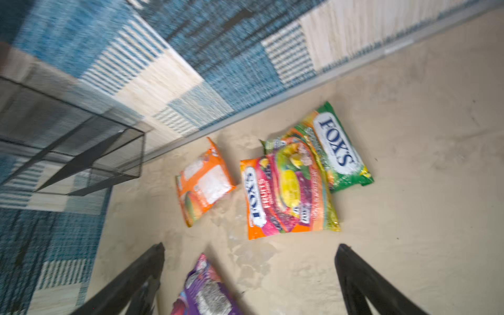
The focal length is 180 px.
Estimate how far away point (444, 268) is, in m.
0.20
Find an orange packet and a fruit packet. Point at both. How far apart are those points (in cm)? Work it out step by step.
Orange packet: pixel (205, 182), depth ≈ 38.1 cm
Fruit packet: pixel (286, 193), depth ≈ 26.9 cm
Gap across the image ≈ 15.0 cm
Depth gap = 38.1 − 26.9 = 11.2 cm
Distance = √(gap across the image² + depth gap²) = √(15.0² + 11.2²) = 18.7 cm
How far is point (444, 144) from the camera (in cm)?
22.7
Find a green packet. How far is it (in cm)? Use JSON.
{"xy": [338, 147], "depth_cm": 26.3}
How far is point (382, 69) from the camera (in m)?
0.30
